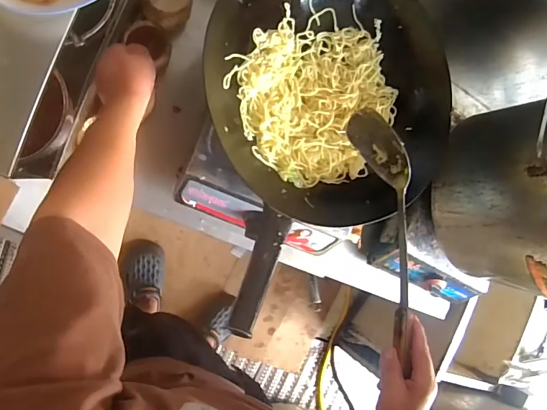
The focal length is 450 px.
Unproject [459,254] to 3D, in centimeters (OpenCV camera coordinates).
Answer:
(35.5, 9.2, 78.1)

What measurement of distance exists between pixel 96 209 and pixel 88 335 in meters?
0.158

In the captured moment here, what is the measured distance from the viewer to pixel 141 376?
1.625 ft

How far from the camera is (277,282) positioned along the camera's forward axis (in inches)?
55.38

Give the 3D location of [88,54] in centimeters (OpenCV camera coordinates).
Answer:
(-24.5, -20.8, 54.4)

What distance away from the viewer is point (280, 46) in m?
0.618

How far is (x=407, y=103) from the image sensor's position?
664 millimetres

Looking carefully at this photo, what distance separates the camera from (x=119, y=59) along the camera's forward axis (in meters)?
0.495

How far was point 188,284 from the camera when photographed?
1273mm

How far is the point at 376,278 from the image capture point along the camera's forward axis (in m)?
0.939

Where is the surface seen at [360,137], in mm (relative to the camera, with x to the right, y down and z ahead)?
(108, -80, 531)

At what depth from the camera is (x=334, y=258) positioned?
878 mm

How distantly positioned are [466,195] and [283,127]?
0.346 meters

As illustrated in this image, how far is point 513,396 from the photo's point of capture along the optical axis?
1.176 m

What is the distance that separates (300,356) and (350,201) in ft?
3.002
